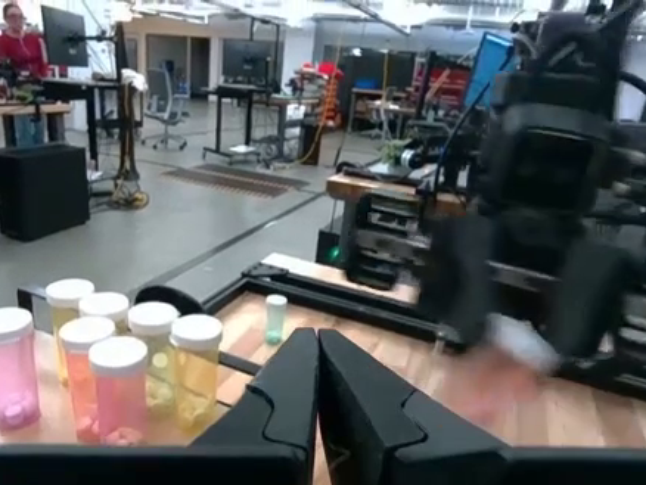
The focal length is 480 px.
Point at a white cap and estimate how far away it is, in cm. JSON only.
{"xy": [118, 354], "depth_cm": 22.6}
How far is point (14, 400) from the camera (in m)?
0.256
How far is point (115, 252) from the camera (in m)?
3.083
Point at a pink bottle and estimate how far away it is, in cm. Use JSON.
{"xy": [3, 329], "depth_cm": 23.9}
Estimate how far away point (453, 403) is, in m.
0.550
